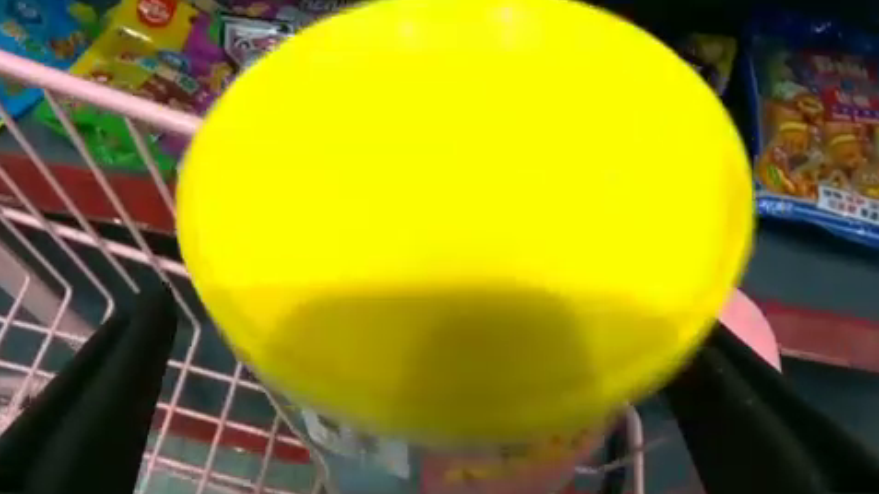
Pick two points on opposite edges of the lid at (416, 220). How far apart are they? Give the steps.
Physical size ≈ 6.5 cm
Edge pixels: (175, 220), (752, 220)
Size in the image = 752 - 175 = 577 px
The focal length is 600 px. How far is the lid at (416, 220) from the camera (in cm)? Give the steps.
Distance = focal length · physical size / size in the image = 600 · 6.5 / 577 = 6.8 cm
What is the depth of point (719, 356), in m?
0.102
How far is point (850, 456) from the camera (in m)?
0.080
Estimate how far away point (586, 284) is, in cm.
6.0
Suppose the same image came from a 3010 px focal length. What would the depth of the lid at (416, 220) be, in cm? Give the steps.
Distance = focal length · physical size / size in the image = 3010 · 6.5 / 577 = 33.9 cm
